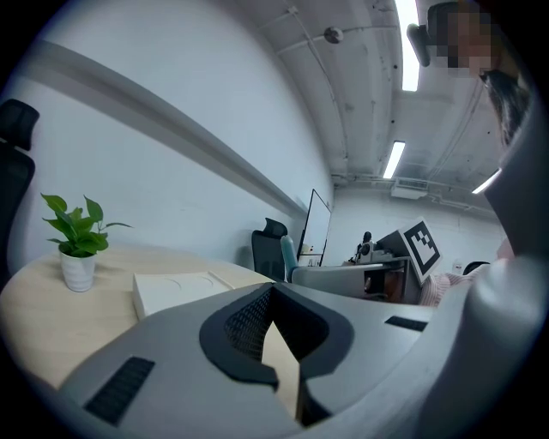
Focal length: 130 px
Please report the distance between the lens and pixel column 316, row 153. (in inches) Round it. 91
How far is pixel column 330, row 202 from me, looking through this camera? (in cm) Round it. 379
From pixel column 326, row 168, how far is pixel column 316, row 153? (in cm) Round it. 95
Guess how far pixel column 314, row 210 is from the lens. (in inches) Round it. 71
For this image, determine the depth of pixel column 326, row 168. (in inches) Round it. 122
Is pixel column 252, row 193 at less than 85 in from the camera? yes
